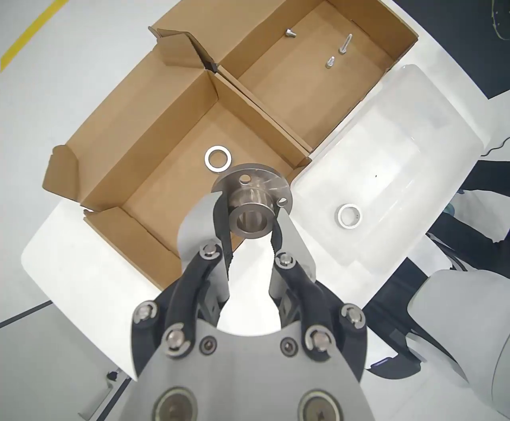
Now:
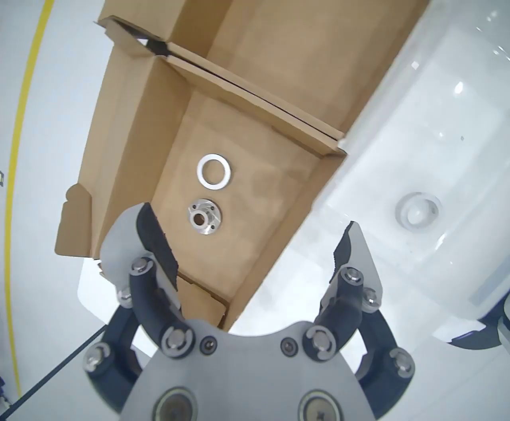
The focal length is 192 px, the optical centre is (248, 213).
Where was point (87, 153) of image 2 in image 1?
[90, 121]
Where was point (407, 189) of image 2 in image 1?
[343, 200]
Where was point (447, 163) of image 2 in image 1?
[367, 189]
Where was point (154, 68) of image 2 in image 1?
[200, 77]
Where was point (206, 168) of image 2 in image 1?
[212, 155]
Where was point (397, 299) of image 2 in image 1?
[332, 282]
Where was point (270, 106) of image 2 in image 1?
[274, 122]
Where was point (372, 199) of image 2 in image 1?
[321, 203]
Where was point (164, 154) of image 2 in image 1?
[179, 137]
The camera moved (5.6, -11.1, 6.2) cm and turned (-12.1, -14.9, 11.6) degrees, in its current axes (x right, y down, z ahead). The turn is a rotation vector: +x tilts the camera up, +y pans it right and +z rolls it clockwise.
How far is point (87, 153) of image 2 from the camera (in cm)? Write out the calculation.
Same point in image 1: (90, 121)
Lens distortion: too large to triangulate
Depth by eye ~ 41.0 cm
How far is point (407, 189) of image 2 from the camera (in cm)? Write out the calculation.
Same point in image 1: (343, 200)
Lens distortion: too large to triangulate
Depth by eye ~ 23.4 cm
